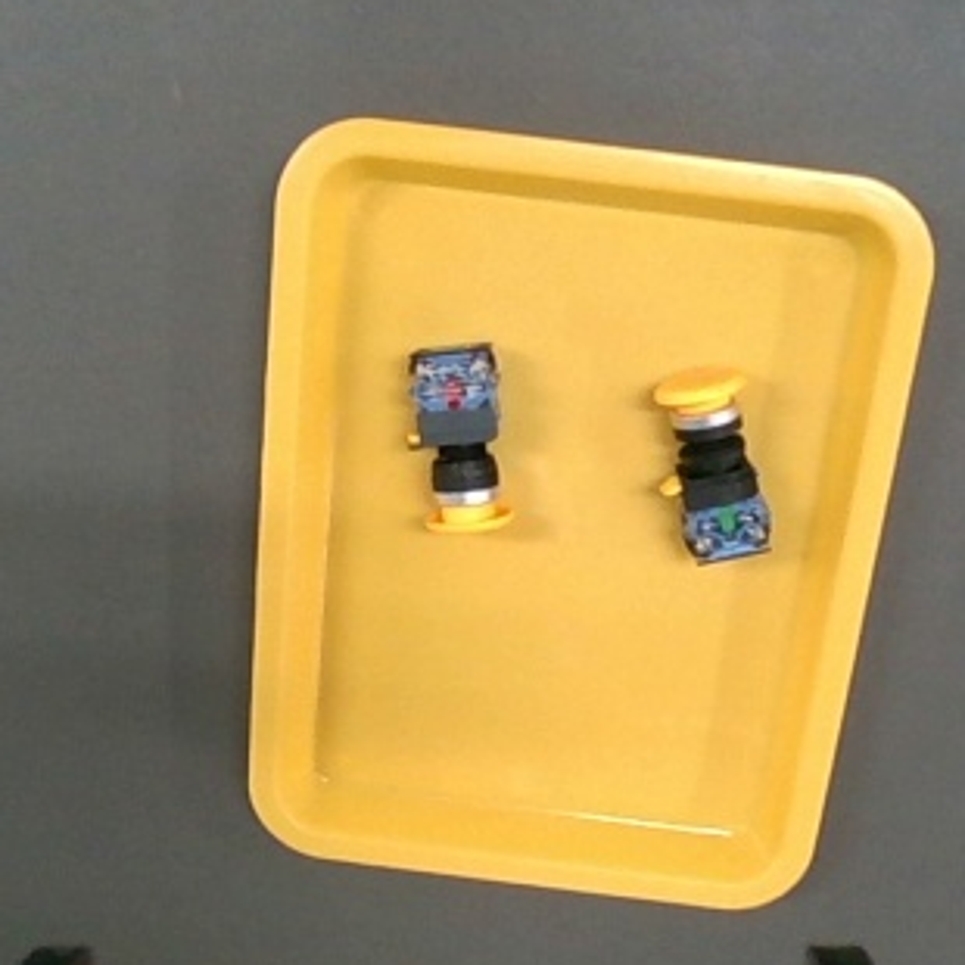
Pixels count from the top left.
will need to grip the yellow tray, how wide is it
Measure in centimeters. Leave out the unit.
26.2

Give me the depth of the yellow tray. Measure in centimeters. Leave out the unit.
56.9

